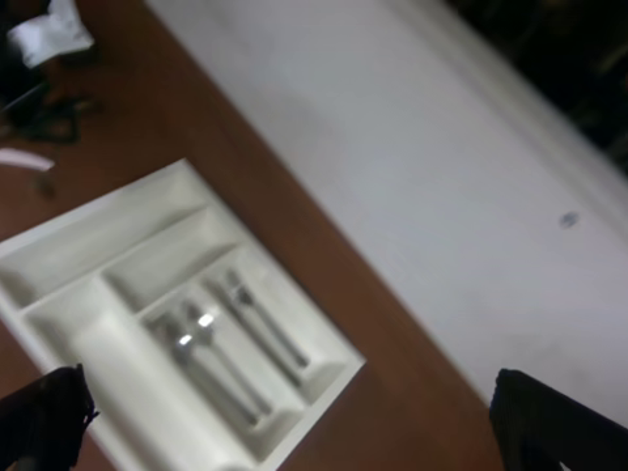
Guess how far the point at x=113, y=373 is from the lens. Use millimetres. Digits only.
532
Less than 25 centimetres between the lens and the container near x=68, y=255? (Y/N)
N
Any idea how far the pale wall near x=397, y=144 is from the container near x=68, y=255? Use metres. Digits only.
0.520
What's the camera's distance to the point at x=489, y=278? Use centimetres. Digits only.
68.5
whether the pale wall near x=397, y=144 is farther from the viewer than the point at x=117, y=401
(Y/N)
Y
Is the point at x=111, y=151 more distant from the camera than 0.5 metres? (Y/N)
Y
